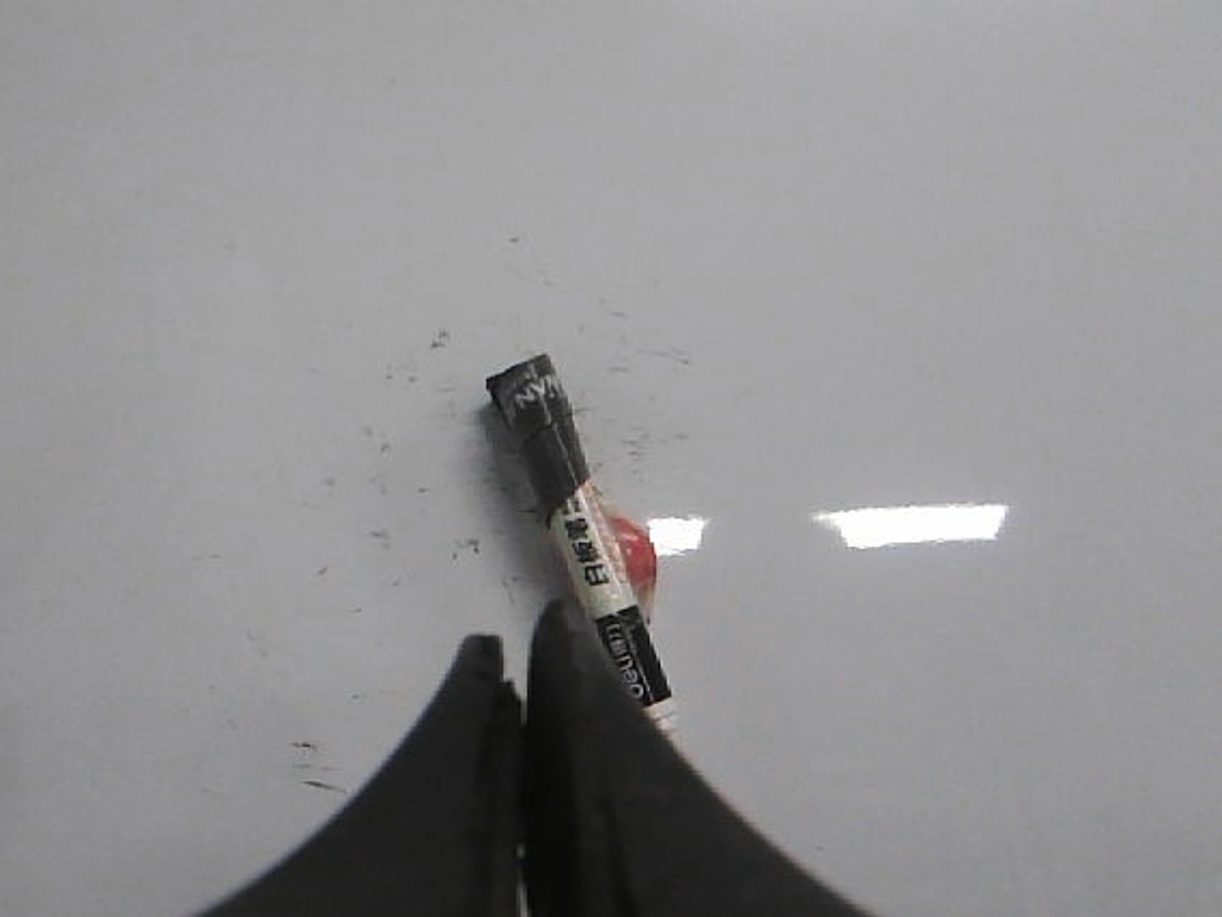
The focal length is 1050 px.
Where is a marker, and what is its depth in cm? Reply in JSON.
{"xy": [530, 399], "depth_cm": 31.5}
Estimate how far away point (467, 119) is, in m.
0.358
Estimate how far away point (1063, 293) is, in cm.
33.9
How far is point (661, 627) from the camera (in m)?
0.331
